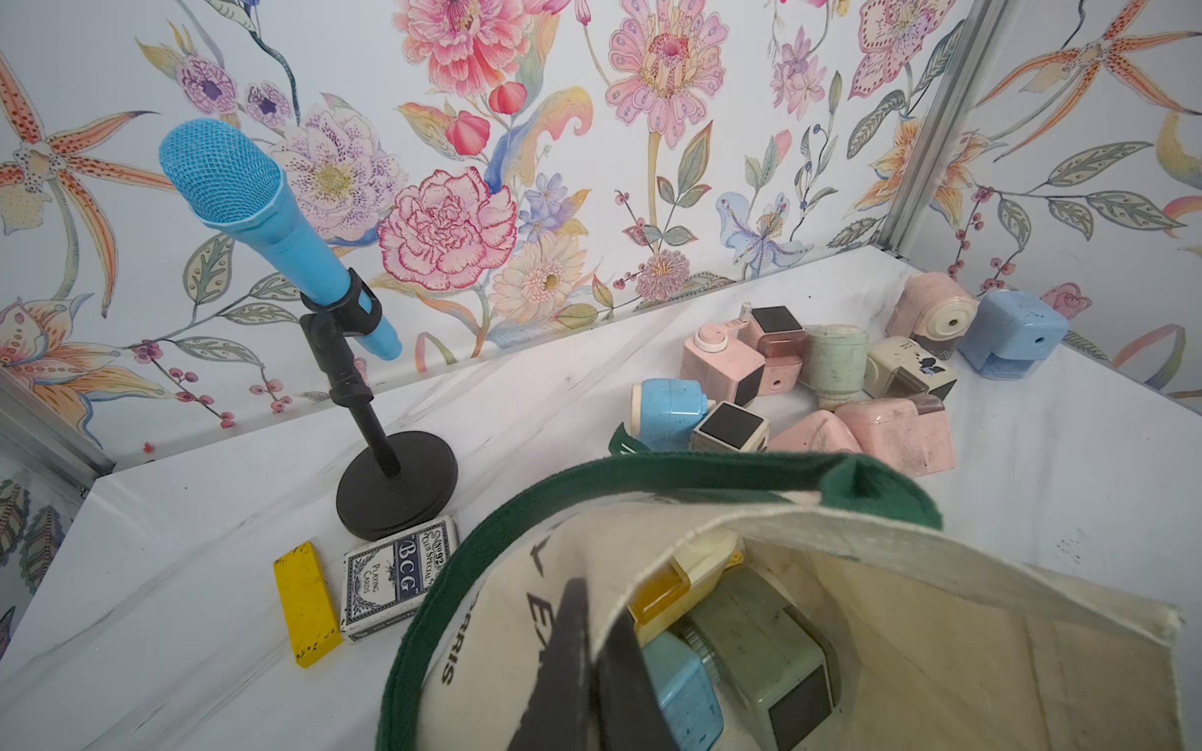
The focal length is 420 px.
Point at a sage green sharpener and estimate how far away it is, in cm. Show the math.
Location: (760, 656)
Edges: (728, 683), (805, 628)
Apparent span = √((805 - 728)² + (683 - 628)²) = 95 px
Real span ≈ 5.4 cm
Distance from the camera = focal length · real span / apparent span = 420 · 5.4 / 95 = 23.9 cm
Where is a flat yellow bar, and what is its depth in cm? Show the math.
Location: (306, 606)
Edges: (294, 549), (321, 658)
Apparent span = √((321 - 294)² + (658 - 549)²) = 112 px
Real span ≈ 9.0 cm
Distance from the camera = focal length · real span / apparent span = 420 · 9.0 / 112 = 33.8 cm
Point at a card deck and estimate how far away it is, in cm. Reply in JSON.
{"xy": [395, 572], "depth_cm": 33.9}
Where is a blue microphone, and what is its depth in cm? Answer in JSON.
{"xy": [261, 213], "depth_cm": 22.8}
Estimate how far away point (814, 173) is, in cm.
63.1
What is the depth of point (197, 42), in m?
0.327
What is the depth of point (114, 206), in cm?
36.3
